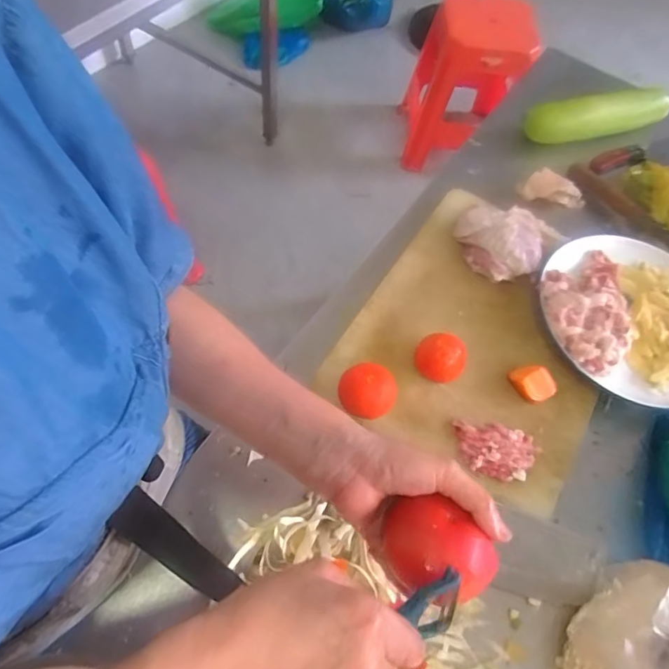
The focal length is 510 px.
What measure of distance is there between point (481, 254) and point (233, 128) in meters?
1.42

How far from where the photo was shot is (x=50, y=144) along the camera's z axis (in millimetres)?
236

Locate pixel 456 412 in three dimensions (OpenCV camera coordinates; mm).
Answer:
(143, 91, 599)

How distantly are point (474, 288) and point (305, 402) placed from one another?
397mm

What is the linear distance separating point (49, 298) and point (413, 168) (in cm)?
162.6

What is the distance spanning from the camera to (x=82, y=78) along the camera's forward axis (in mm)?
243

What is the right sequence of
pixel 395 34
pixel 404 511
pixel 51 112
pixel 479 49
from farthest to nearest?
pixel 395 34 > pixel 479 49 > pixel 404 511 > pixel 51 112

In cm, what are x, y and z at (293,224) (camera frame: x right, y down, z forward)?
(-15.1, -40.5, 185.2)

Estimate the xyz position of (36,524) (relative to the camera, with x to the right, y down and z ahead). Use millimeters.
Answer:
(-134, 85, 227)

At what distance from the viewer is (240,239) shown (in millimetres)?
1891

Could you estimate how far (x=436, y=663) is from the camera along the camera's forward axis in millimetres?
497

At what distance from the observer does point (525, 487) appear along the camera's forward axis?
0.57 metres

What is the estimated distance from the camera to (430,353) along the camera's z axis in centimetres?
58.7

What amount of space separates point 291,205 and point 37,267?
1676 millimetres

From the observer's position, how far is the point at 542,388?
602 mm

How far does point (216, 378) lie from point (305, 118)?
168.1 centimetres

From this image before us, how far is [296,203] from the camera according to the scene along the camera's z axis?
1.84 metres

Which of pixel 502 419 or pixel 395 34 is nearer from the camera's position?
pixel 502 419

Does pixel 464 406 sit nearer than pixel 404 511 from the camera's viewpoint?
No

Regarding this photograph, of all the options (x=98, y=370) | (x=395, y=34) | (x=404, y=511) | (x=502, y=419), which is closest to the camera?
(x=98, y=370)

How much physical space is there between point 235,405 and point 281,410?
3.9cm

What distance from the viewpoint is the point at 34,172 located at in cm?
23.3

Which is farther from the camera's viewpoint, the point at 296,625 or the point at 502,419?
the point at 502,419
